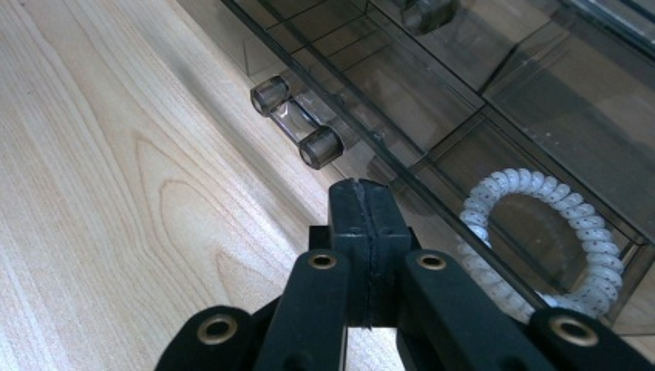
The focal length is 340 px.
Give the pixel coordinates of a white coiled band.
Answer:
(544, 238)

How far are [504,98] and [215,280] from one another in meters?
0.12

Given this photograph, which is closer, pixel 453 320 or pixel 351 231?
pixel 453 320

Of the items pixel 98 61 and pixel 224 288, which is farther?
pixel 98 61

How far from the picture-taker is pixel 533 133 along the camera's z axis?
8.8 cm

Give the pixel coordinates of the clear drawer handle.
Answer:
(298, 129)

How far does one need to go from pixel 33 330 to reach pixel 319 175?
0.13 metres

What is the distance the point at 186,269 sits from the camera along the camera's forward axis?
0.451 ft

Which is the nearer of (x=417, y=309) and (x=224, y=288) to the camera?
(x=417, y=309)

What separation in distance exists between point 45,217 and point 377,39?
191mm

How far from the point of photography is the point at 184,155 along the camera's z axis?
6.25 inches

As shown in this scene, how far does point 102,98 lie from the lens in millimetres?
168

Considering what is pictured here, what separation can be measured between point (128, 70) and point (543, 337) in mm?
204

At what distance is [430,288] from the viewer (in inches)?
2.42

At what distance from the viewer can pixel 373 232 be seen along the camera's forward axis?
0.245 feet

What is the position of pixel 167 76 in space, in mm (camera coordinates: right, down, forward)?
(-84, -57, 177)

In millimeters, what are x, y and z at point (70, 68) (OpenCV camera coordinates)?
(-133, -61, 173)

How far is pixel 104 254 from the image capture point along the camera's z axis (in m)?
0.14

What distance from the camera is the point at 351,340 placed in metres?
0.13
